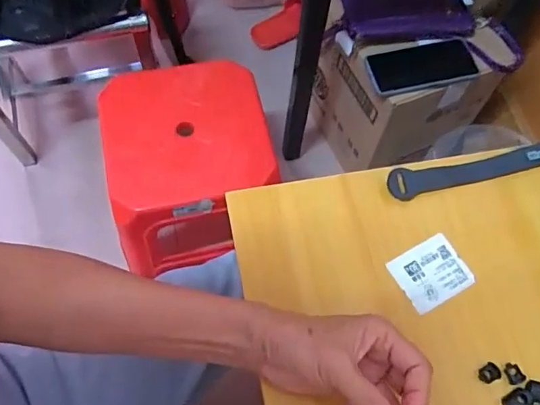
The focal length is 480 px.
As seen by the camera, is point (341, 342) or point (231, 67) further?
point (231, 67)

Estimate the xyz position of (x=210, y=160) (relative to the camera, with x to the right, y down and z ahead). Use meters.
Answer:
(-0.088, -0.062, 0.711)

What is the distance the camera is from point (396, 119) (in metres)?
0.791

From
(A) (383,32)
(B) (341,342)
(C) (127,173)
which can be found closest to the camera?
(B) (341,342)

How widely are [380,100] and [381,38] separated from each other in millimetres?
100

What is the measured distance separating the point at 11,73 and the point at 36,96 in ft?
0.267

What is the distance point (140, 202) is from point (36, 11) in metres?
0.335

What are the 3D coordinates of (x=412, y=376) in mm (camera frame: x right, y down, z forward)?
(90, 111, 300)

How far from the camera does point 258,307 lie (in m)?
0.328

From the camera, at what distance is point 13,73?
1020 mm

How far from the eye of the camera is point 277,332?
31.1cm

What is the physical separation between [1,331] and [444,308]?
327mm

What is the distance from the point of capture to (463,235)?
41.1cm

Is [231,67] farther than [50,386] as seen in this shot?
Yes

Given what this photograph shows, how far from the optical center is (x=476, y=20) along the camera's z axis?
0.805m

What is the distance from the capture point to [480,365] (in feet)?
1.181

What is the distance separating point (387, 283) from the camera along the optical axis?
1.257 ft

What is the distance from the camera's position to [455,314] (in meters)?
0.375

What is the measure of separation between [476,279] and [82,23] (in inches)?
26.32

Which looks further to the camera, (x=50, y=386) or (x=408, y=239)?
(x=50, y=386)

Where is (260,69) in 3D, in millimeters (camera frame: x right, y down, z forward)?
(-24, -328, 1201)

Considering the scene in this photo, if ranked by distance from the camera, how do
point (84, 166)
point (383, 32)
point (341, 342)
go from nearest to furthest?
1. point (341, 342)
2. point (383, 32)
3. point (84, 166)

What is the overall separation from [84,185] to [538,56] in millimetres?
901
